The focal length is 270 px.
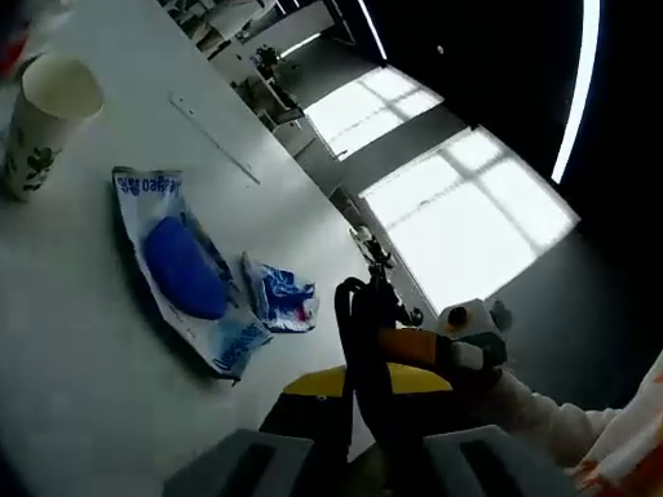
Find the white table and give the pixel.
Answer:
(62, 364)

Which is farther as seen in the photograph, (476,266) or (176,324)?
(476,266)

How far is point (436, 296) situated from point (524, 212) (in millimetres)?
1257

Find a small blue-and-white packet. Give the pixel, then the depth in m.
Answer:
[279, 296], 0.348 m

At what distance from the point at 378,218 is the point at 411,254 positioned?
0.589 m

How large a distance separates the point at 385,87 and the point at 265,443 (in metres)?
4.772

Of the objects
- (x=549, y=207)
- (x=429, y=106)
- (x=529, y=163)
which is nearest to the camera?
(x=549, y=207)

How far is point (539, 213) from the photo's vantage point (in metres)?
2.113

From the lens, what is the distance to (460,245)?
2430mm

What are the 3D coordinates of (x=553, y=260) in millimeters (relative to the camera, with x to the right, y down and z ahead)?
(1989, 115, 1854)

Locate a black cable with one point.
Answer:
(363,338)

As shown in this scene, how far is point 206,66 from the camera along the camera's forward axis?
70.4 cm

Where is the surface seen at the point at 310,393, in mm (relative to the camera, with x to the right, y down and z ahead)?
(-8, 49, 83)

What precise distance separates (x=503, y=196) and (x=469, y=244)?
0.666 meters

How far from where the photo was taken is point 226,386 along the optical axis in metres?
0.201

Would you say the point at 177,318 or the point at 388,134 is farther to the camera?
the point at 388,134

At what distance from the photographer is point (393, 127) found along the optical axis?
3428 mm

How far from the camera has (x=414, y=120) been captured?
129.36 inches

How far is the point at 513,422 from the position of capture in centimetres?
18.4

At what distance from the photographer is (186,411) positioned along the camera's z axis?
149 millimetres
